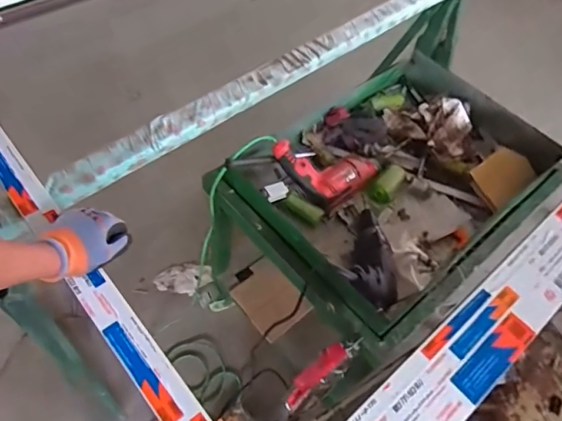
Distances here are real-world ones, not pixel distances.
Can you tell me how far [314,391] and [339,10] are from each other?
1.586m

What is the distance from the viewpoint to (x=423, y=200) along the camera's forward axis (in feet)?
3.565

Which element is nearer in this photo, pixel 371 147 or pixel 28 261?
pixel 28 261

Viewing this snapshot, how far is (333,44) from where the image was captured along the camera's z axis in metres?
1.146

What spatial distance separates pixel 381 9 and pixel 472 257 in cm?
71.2

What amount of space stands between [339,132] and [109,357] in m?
1.035

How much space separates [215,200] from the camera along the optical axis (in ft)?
3.433

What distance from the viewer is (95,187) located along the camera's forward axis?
819 mm

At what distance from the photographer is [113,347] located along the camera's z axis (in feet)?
1.943

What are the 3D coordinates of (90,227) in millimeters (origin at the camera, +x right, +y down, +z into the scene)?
(-270, 25, 637)

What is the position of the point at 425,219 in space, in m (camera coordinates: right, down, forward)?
(0.327, 0.021, 1.061)

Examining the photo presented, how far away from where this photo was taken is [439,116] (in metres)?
1.145

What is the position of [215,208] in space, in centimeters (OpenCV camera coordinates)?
(-15.4, -0.5, 106.9)

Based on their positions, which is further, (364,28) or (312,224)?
(364,28)

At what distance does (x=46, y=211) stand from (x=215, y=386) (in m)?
0.939

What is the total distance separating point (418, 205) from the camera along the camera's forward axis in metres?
1.080

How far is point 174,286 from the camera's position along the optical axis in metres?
1.619

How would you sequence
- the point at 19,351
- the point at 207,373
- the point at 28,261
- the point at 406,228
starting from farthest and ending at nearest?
the point at 207,373, the point at 19,351, the point at 406,228, the point at 28,261

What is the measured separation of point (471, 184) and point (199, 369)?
0.971 meters

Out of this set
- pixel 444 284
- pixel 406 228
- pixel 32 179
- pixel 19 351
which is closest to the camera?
pixel 32 179

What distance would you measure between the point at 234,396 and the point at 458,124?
1013mm

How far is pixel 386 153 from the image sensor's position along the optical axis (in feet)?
3.700

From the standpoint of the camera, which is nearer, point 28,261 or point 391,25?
point 28,261
